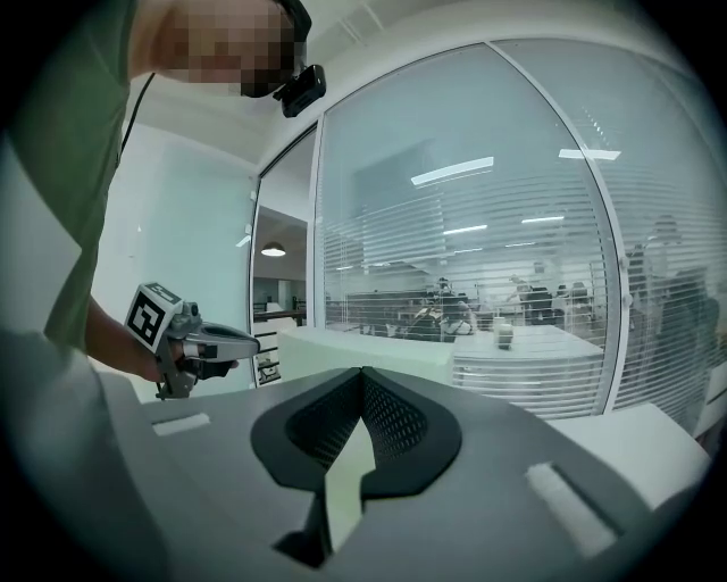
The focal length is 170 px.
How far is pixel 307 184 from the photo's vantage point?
73.30 inches

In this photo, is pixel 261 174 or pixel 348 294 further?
pixel 261 174

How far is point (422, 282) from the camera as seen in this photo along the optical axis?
21.06 inches

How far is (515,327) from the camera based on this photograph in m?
0.376

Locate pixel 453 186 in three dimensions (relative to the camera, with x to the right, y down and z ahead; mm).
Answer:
(291, -321, 475)

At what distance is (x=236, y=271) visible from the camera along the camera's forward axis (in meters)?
1.286

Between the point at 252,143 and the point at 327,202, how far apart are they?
51.12 inches

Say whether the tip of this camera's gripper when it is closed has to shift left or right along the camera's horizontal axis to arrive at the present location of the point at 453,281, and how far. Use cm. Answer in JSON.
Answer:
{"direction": "right", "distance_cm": 27.6}

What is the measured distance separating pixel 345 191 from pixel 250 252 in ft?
3.897

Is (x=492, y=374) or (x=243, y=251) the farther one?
(x=243, y=251)

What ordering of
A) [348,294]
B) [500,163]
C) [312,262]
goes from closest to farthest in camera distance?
[500,163] < [348,294] < [312,262]

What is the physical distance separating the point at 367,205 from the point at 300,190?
1652 mm

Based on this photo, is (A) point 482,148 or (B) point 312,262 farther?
(B) point 312,262

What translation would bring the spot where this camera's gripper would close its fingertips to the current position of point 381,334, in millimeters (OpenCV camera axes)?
(68, 126, 501)

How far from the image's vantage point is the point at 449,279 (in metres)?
0.488

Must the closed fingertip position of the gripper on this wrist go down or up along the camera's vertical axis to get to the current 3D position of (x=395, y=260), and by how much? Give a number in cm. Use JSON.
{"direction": "up", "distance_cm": 14.0}

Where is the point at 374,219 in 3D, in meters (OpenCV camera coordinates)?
(0.038, -0.255, 0.638)

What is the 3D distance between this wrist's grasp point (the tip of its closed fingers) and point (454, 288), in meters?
0.466

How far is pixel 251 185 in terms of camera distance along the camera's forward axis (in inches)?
54.78

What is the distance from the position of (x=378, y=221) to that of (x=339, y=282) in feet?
0.986

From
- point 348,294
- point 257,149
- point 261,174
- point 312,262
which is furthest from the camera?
point 261,174

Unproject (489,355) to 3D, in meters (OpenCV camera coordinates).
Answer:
(0.358, 0.200, 0.409)

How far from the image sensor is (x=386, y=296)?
0.602m

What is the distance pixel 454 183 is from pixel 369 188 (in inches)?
13.16

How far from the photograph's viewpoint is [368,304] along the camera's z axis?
0.643m

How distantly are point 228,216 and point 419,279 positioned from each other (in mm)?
1658

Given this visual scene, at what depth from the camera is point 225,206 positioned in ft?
3.938
